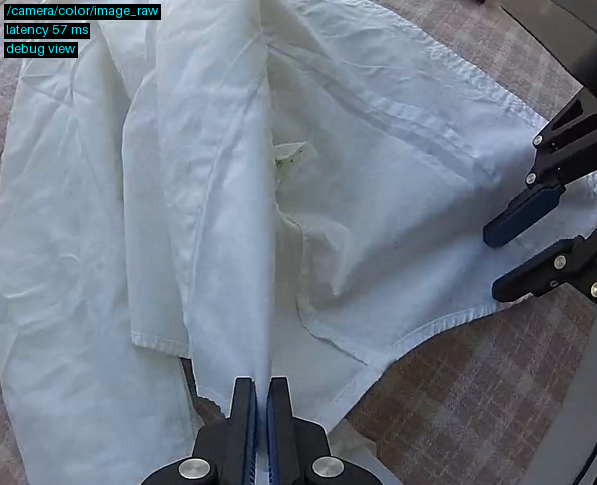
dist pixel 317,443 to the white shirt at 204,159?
approx. 11.5 cm
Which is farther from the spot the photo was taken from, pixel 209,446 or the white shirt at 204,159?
the white shirt at 204,159
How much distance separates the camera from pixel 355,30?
approx. 26.6 cm
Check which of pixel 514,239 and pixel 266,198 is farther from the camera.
pixel 514,239
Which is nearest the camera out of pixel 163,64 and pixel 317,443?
pixel 317,443
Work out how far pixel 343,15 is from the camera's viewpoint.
approx. 27.5 cm
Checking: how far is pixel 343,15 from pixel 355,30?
approx. 2.2 cm
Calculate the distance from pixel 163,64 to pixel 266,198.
approx. 10.6 cm
